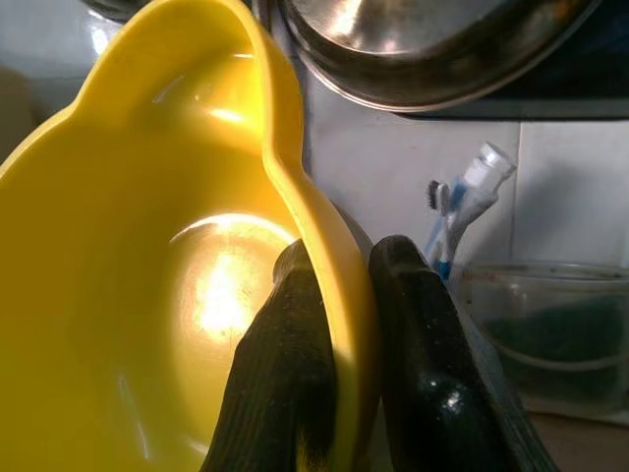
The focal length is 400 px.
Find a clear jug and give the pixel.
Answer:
(544, 335)

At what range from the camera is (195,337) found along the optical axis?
0.144m

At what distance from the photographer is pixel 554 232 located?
0.356 m

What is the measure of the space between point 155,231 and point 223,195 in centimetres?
3.1

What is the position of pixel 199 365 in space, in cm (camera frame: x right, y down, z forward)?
(-4.1, 4.8, 14.1)

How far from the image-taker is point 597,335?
25.7 cm

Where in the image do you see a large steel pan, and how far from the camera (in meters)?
[432,48], 0.281 meters

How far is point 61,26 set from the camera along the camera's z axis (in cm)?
44.1

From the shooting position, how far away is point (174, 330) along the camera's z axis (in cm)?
14.7

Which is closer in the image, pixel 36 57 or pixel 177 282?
pixel 177 282

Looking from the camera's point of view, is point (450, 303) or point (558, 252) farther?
point (558, 252)

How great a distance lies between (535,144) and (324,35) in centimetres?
20.6

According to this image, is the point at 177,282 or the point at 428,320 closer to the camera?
the point at 428,320

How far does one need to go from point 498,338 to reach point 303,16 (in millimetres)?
292

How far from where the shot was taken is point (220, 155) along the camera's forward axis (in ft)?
0.441

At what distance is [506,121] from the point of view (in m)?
0.349

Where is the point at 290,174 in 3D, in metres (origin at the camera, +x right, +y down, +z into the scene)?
(-0.004, -0.010, 0.069)

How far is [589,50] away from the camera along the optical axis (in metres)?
0.282

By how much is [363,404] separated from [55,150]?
0.120 metres
